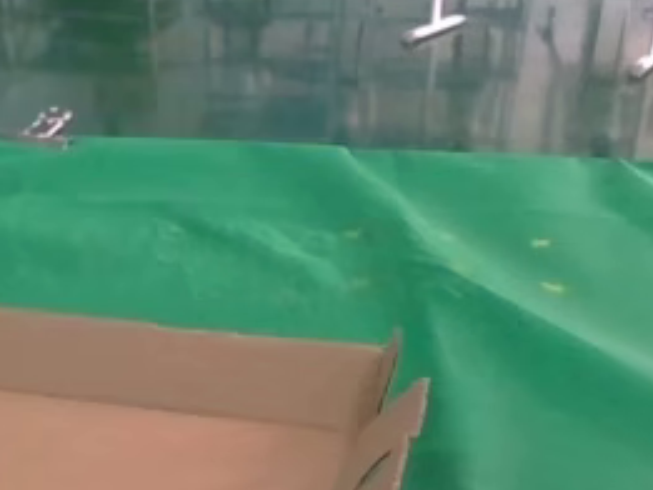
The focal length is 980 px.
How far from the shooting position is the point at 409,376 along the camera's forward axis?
0.45 m

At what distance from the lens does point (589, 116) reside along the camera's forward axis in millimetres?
3162

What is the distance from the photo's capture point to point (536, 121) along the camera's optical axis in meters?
3.13

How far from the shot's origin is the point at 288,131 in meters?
3.07

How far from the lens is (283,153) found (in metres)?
0.72

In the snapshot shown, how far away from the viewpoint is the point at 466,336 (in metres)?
0.48

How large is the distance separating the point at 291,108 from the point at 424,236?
2.69m

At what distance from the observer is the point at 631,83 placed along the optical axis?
3461 millimetres

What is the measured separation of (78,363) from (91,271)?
11.9 centimetres

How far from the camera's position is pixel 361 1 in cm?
435.6

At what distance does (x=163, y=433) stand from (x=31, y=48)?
366.9 cm

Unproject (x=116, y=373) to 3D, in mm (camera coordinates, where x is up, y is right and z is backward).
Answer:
(-57, -94, -430)

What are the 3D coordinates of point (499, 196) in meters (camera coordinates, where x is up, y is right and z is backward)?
(0.030, 0.112, -0.659)

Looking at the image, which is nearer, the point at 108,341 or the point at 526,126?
the point at 108,341

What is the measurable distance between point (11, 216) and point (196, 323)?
18.4 centimetres

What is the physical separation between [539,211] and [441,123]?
99.22 inches

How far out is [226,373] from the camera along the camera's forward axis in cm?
42.4

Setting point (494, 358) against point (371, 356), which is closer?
point (371, 356)

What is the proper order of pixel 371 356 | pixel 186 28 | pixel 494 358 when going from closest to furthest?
pixel 371 356 → pixel 494 358 → pixel 186 28

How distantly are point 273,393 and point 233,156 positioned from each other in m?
0.32

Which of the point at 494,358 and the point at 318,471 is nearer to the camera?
the point at 318,471

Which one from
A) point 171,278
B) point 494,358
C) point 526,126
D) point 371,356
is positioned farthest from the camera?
point 526,126

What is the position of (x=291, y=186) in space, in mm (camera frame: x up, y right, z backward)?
(38, -24, -666)
